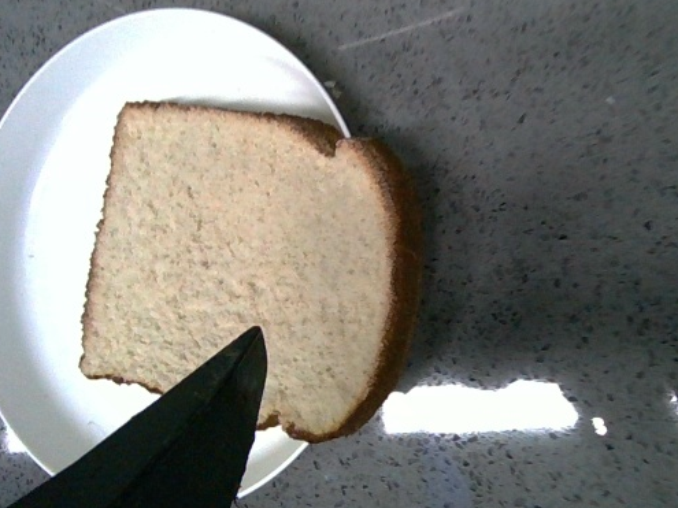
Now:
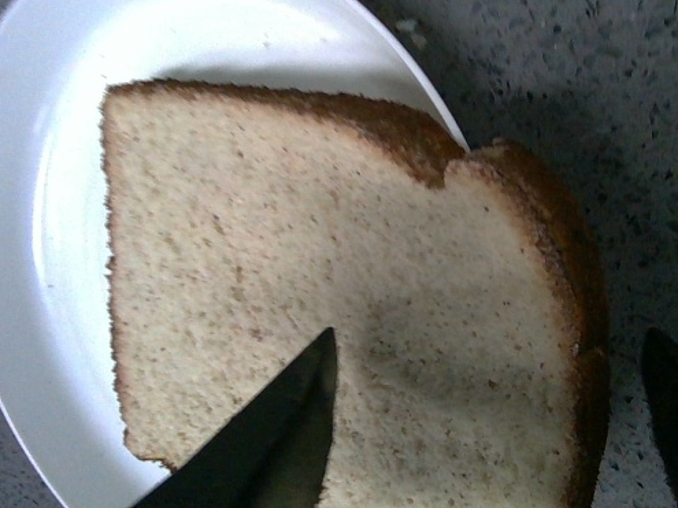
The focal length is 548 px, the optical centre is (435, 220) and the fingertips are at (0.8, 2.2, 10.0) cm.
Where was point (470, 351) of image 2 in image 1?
[340, 252]
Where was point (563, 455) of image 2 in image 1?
[385, 303]
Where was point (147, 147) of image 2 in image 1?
[146, 143]
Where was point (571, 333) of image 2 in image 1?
[393, 230]
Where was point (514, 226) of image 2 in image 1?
[367, 174]
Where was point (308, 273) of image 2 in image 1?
[248, 217]
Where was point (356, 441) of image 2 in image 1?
[265, 325]
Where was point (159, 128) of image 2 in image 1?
[158, 130]
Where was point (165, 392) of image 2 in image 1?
[123, 319]
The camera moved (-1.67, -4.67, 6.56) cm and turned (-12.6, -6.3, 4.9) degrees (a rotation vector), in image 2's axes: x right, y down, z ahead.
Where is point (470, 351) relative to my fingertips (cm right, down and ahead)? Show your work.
Same point in image 1: (340, 252)
Lens distortion: small
Without the rotation = (340, 252) rotated by (12.6, 6.3, -4.9) degrees = (399, 137)
Disparity in y = 137 - 351 = -214 px
Pixels from centre = 137 - 220 = -83 px
Depth = (focal length × move down - pixels from centre × move ahead) / disparity = (548 × (-4.67) - (-83) × 6.56) / (-214) = (-2559.16 - (-544.48)) / (-214) = -2014.68 / (-214) = 9.4 cm
Right of the camera = (x - centre x) × depth / focal length = (470 - 435) × 9.4 / 548 = 0.6 cm
Down from the camera = (y - centre y) × depth / focal length = (351 - 220) × 9.4 / 548 = 2.2 cm
From the fingertips = (right, down, depth) - fingertips = (0.6, 2.2, 9.4) - (0.8, 2.2, 10.0) = (-0.2, 0.0, -0.6) cm
Between the fingers? yes
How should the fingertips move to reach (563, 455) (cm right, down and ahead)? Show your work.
Same point in image 1: (385, 303)
Lens distortion: small
Without the rotation = (385, 303) rotated by (12.6, 6.3, -4.9) degrees = (448, 183)
Disparity in y = 183 - 455 = -272 px
Pixels from centre = 183 - 220 = -37 px
Depth = (focal length × move down - pixels from centre × move ahead) / disparity = (548 × (-4.67) - (-37) × 6.56) / (-272) = (-2559.16 - (-242.72)) / (-272) = -2316.44 / (-272) = 8.5 cm
Right of the camera = (x - centre x) × depth / focal length = (563 - 435) × 8.5 / 548 = 2.0 cm
Down from the camera = (y - centre y) × depth / focal length = (455 - 220) × 8.5 / 548 = 3.6 cm
From the fingertips = (right, down, depth) - fingertips = (2.0, 3.6, 8.5) - (0.8, 2.2, 10.0) = (1.2, 1.4, -1.5) cm
Between the fingers? yes
